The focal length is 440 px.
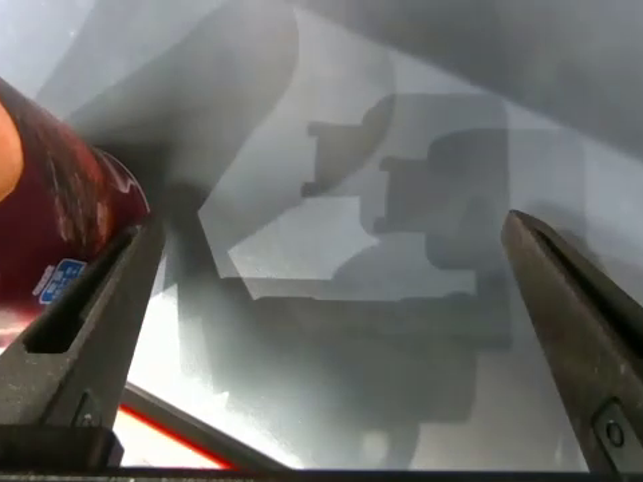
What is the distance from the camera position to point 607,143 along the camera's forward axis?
0.146 m

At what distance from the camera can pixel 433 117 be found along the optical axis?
145mm

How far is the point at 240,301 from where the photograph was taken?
0.441 ft

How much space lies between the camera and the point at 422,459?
0.420 ft

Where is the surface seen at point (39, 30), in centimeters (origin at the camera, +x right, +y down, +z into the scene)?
(-10.1, -7.6, 15.1)

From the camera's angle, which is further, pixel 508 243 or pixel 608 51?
pixel 608 51

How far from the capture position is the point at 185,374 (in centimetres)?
13.5

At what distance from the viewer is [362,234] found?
0.138 m

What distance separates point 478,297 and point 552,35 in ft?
0.307

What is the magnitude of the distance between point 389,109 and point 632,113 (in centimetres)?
8.0

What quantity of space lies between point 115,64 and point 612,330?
16.1 cm

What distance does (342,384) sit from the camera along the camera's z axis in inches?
5.11

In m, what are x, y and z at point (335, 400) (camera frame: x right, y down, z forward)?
(0.004, 0.047, 0.129)

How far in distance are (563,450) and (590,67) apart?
0.122 m

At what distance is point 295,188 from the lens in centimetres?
13.9

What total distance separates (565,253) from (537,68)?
0.257 ft

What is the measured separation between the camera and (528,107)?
0.147 m

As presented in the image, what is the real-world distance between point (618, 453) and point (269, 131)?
11.9 centimetres

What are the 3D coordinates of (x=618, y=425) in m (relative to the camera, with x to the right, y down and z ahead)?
(0.052, 0.032, 0.079)
